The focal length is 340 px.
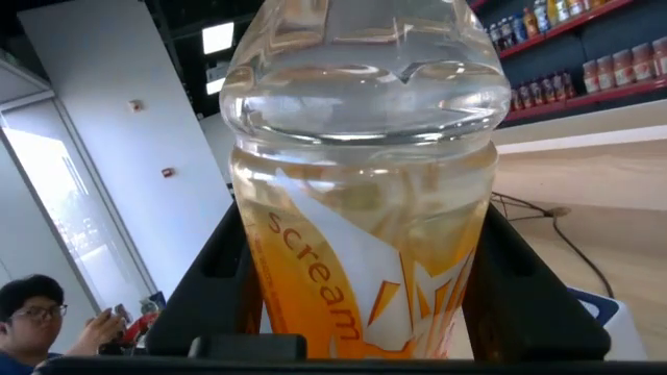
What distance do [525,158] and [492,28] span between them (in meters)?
2.227

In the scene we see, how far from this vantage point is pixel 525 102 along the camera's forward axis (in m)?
2.303

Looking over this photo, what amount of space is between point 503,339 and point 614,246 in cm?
63.3

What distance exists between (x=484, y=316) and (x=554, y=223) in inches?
28.82

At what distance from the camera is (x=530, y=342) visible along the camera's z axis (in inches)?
2.54

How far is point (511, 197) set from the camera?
2.895 feet

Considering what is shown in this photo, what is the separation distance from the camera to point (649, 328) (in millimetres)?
384

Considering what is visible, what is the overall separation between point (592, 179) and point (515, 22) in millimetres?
1992

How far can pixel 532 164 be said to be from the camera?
789mm

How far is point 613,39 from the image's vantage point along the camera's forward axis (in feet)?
6.444

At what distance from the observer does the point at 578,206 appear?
712mm

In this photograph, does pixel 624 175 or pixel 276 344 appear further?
pixel 624 175

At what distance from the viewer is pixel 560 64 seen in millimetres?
2264

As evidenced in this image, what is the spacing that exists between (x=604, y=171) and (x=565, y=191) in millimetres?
104

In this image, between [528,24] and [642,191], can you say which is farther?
[528,24]

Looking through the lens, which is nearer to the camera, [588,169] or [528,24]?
[588,169]

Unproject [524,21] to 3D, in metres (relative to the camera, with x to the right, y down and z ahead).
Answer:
(1.230, -1.061, 2.169)

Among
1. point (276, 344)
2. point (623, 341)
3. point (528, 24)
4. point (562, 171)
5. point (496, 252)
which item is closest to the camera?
point (276, 344)

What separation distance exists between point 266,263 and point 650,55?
242.7 cm

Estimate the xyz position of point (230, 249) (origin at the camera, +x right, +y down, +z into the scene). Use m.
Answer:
(-0.028, 0.017, 0.094)

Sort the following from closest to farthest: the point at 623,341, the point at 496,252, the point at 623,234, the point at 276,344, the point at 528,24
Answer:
the point at 276,344 → the point at 496,252 → the point at 623,341 → the point at 623,234 → the point at 528,24

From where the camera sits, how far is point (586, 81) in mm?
2008

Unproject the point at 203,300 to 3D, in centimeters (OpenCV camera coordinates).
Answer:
(-2.9, 2.5, 7.7)
